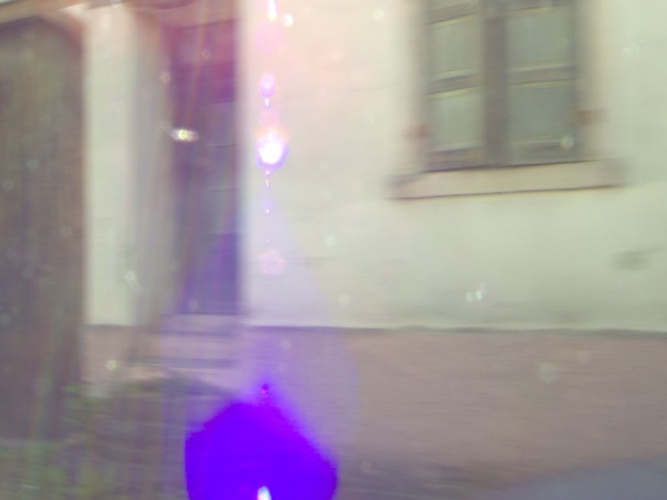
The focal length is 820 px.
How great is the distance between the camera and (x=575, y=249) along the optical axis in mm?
4929

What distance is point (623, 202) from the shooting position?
4854 mm

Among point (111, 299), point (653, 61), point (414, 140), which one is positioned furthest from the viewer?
point (111, 299)

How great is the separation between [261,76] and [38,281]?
259cm

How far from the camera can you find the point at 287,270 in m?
5.58

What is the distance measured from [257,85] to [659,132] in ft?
8.29

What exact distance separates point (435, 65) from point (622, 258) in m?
1.55

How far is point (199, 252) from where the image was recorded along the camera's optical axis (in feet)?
21.5

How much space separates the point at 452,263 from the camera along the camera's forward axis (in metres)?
5.18

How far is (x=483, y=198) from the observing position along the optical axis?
5.10 meters

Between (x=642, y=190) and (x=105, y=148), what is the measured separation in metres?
3.70

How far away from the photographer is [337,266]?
545 centimetres

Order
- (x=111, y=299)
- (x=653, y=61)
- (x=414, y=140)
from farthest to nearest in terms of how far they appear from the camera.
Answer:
(x=111, y=299) > (x=414, y=140) > (x=653, y=61)

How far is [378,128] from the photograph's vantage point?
5.38m

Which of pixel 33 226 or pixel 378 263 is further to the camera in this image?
pixel 33 226

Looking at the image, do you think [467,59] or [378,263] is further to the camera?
[378,263]

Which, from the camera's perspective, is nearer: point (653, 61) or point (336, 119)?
point (653, 61)

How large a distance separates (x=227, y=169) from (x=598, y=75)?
3.61 metres

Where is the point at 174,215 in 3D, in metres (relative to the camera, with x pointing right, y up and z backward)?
(-1.29, 0.27, -6.56)

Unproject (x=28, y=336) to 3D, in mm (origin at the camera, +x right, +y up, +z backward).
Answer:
(-2550, -696, -6656)

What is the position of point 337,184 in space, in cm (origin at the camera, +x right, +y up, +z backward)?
(2, 42, -548)

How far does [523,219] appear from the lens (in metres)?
5.02

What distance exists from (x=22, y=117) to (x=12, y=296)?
1449 millimetres
